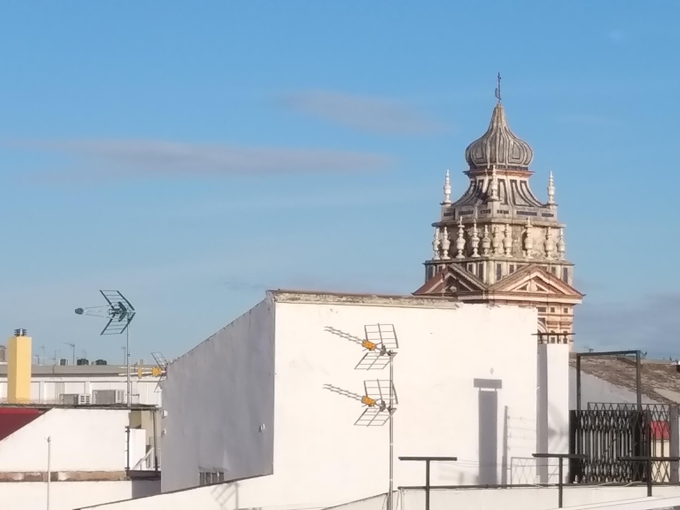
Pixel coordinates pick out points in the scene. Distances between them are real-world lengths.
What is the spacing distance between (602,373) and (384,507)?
19.6 m

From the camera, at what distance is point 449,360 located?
3614 centimetres

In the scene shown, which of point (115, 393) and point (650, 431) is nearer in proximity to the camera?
point (650, 431)

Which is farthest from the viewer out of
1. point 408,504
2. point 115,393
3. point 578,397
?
point 115,393

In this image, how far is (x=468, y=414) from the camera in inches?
1431

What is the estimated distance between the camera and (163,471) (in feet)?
133

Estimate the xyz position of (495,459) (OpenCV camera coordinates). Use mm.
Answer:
(3553, 4668, 36642)

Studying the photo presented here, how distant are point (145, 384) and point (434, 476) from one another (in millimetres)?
41415

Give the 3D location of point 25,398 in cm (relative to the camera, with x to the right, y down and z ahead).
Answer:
(-1047, 478, 5390)

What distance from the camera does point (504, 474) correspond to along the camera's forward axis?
36.8m

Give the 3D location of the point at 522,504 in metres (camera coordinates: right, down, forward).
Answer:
(3.76, 5.16, 33.17)

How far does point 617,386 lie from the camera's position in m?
48.2

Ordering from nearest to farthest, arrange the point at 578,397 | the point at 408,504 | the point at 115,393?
1. the point at 408,504
2. the point at 578,397
3. the point at 115,393

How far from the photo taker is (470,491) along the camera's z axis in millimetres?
32850

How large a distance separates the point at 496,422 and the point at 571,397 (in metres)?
12.5

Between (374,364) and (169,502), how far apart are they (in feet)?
17.6

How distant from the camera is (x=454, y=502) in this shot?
1286 inches

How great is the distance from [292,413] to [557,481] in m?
7.01

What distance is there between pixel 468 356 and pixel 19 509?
1246cm

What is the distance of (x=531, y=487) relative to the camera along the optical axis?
33380 millimetres

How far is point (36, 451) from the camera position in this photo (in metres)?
41.7

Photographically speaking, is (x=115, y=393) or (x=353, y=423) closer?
(x=353, y=423)

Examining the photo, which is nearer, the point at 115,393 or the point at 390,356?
the point at 390,356
